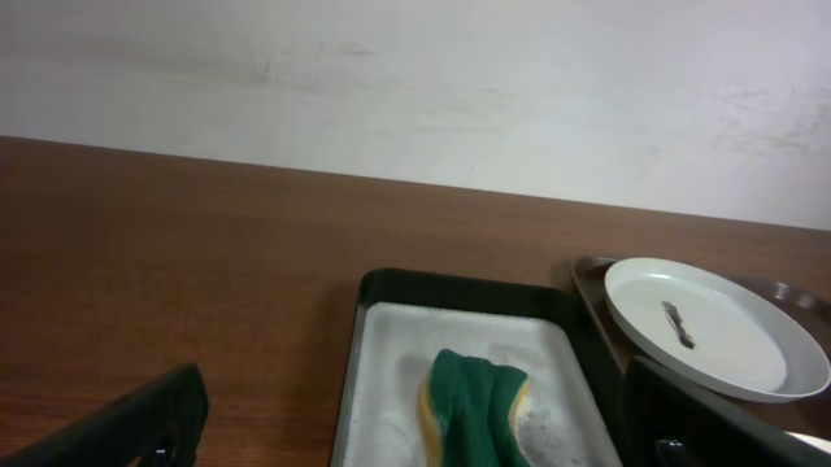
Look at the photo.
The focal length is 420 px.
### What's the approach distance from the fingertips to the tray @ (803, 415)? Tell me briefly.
The approach depth from the fingertips to the tray @ (803, 415) is about 0.167 meters.

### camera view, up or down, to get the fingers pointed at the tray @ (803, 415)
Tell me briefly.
For pointing at the tray @ (803, 415), the required shift in the wrist image is down.

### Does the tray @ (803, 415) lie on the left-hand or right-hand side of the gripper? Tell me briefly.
The side of the gripper that the tray @ (803, 415) is on is the right.

